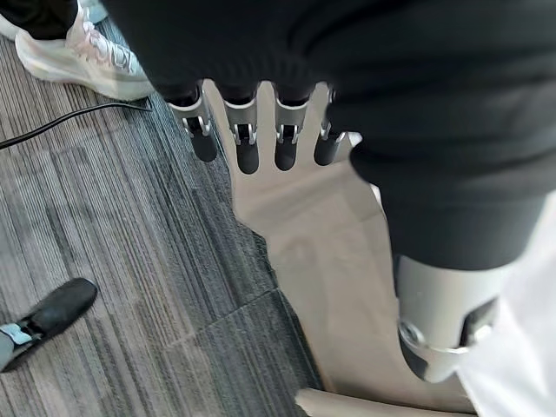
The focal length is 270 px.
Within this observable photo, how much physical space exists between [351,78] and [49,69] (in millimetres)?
739

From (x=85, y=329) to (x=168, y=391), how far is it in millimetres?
207

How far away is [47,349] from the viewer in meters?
0.51

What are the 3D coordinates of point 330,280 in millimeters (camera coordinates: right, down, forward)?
(61, 73, 355)

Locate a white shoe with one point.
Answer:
[77, 52]

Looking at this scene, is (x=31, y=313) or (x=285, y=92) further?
(x=31, y=313)

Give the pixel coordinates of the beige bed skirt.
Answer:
[304, 260]

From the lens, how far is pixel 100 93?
1.984 feet

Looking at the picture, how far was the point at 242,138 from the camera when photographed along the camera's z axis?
0.15 metres

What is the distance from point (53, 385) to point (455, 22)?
2.397 feet

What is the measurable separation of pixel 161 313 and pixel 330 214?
17.88 inches

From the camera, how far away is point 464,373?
19.0cm

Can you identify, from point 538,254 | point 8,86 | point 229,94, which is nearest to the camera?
point 229,94

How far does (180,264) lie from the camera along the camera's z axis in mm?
609

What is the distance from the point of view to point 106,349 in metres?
0.54

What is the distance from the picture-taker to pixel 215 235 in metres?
0.65

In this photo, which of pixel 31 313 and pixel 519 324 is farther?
pixel 31 313

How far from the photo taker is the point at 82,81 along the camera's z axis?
57.5 centimetres

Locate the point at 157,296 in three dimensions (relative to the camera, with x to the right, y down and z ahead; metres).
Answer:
(-0.270, 0.155, 0.582)
